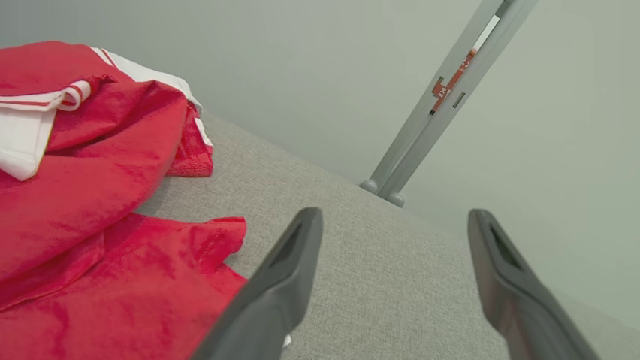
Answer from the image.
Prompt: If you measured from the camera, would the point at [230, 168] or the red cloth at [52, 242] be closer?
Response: It looks like the red cloth at [52, 242] is nearer.

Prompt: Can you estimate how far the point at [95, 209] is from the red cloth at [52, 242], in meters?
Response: Close to 0.028 m.

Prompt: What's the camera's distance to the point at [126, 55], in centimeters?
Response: It's about 74.8 cm away.

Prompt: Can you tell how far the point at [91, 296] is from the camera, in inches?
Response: 7.9 in from the camera.

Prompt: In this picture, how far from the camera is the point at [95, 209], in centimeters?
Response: Around 22.7 cm.

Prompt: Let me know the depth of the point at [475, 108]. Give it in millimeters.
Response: 698 mm, roughly.

